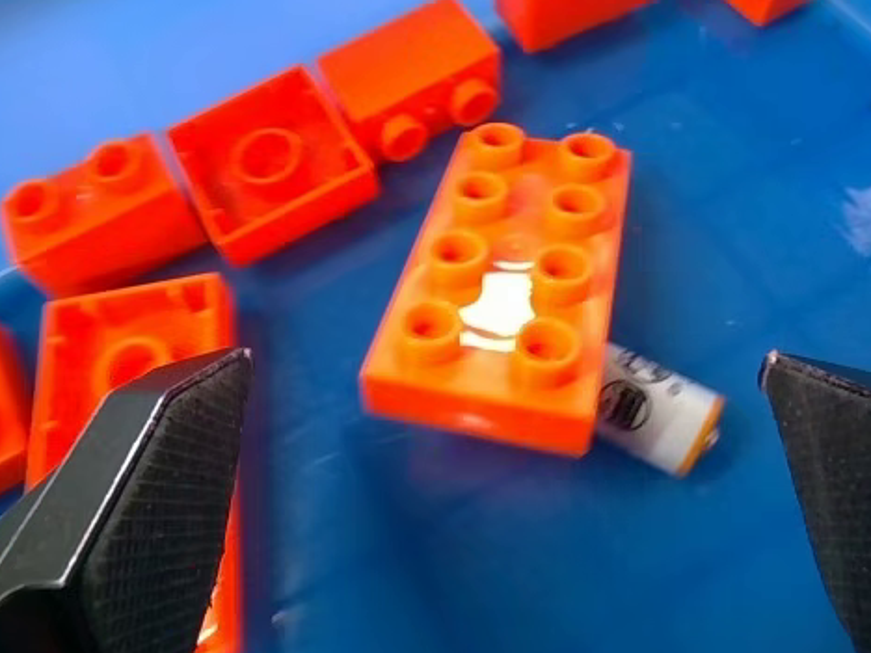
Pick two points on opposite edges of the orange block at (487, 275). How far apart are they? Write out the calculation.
Physical span: about 3.2 cm
Endpoints: (410, 260), (611, 300)
Apparent span = sqrt((611 - 410)^2 + (300 - 260)^2) = 205 px
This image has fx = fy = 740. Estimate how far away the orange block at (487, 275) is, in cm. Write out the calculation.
Distance = focal length * physical span / apparent span = 740 * 3.2 / 205 = 11.6 cm
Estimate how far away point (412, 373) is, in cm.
10.6
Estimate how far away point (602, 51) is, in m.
0.156
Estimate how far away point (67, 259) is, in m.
0.129
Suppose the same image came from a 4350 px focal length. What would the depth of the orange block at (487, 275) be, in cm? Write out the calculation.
Distance = focal length * physical span / apparent span = 4350 * 3.2 / 205 = 67.9 cm
